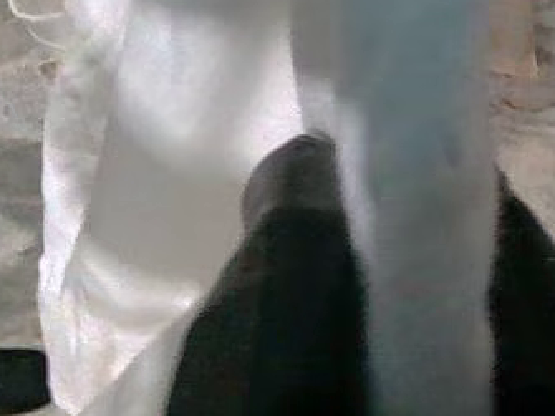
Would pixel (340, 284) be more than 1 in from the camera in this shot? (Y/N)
Y
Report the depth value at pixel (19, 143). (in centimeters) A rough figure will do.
80 cm
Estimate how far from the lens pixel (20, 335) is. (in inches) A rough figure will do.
30 in
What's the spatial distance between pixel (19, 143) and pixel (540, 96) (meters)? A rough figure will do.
0.72 m
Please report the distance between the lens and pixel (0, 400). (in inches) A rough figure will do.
28 in
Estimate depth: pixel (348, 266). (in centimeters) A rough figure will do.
6 cm
